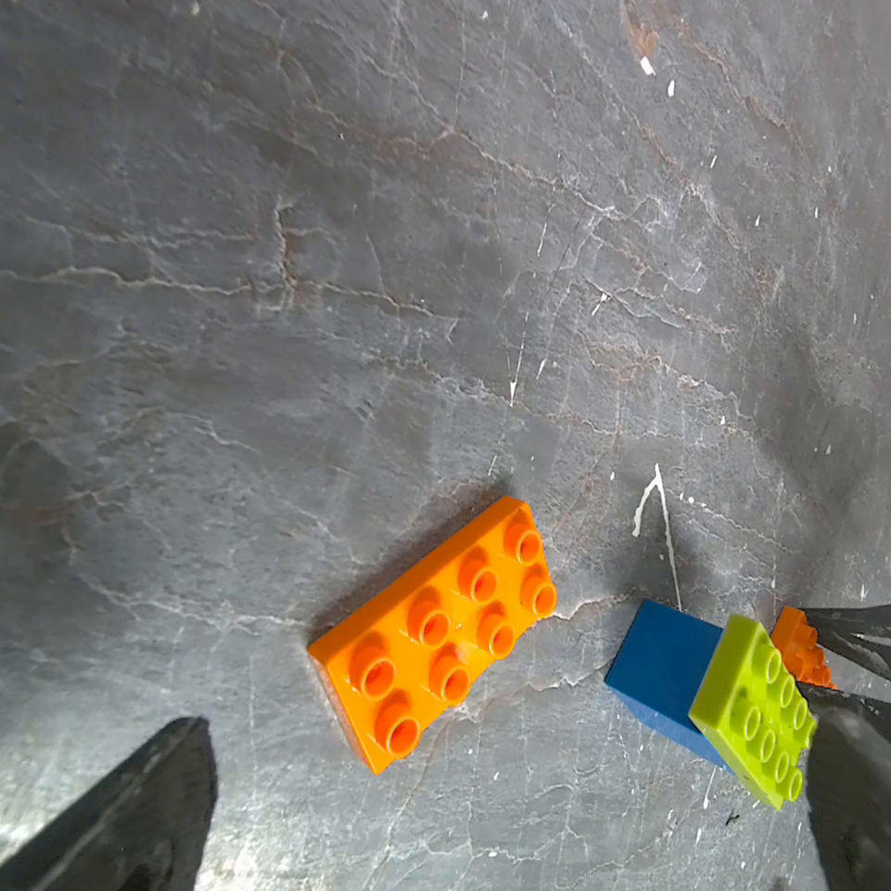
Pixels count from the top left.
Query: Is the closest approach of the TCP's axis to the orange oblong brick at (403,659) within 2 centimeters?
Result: no
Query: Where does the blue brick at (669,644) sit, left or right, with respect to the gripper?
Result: right
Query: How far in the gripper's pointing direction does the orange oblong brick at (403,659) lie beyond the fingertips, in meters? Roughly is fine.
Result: 0.04 meters
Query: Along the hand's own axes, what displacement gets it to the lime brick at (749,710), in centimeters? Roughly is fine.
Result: right: 7 centimeters / down: 7 centimeters / forward: 6 centimeters
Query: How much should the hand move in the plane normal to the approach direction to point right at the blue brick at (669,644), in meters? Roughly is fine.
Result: right: 0.05 meters / down: 0.07 meters
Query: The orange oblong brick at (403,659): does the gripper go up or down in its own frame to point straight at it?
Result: down
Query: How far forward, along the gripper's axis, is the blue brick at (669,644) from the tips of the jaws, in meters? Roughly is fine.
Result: 0.09 meters
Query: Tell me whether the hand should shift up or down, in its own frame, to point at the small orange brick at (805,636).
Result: down
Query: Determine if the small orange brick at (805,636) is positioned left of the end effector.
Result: no
